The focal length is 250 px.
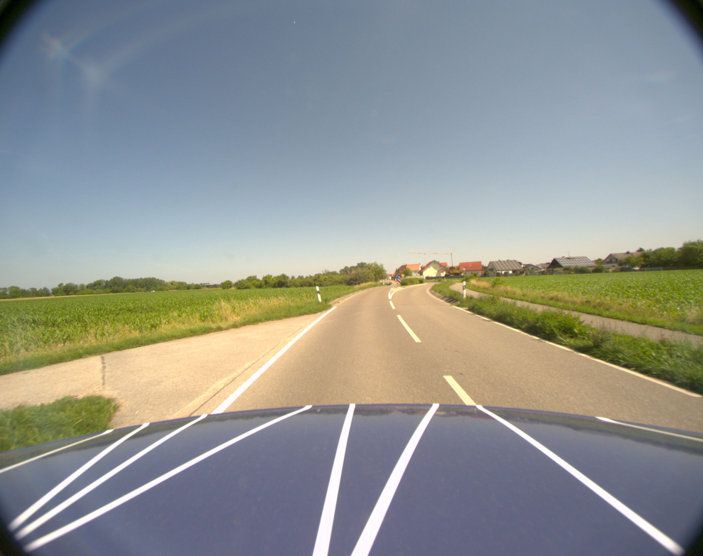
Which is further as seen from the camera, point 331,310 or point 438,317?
point 331,310

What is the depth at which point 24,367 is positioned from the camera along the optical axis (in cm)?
480

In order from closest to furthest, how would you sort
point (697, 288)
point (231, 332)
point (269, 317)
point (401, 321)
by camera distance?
point (231, 332) → point (401, 321) → point (269, 317) → point (697, 288)

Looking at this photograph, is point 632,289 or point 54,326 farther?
point 632,289

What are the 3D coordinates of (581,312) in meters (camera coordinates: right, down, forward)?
(9.16, 1.28, 9.91)

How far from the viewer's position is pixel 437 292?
1993cm

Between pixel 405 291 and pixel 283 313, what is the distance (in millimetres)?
16231

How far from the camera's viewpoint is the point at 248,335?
24.2ft

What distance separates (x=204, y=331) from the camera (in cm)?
744

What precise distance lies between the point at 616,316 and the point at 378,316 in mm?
8318

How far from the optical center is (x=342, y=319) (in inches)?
390

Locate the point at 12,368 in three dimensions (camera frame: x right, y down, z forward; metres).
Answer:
(-7.93, 2.03, 5.74)

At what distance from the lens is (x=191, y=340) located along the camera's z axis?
674 centimetres

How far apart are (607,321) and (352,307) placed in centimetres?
993

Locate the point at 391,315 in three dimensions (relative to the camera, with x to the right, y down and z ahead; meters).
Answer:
(1.60, 1.43, 10.24)

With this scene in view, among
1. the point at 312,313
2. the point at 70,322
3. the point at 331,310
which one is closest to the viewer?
the point at 312,313

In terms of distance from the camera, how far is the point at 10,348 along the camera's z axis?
7.17 metres

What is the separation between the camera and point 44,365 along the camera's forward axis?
4960 millimetres

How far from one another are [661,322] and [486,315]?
4.83 meters

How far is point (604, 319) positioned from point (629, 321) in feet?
2.65

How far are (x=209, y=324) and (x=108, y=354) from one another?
178 inches

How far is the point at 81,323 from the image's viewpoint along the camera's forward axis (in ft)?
47.7

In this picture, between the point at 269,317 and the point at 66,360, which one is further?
the point at 269,317
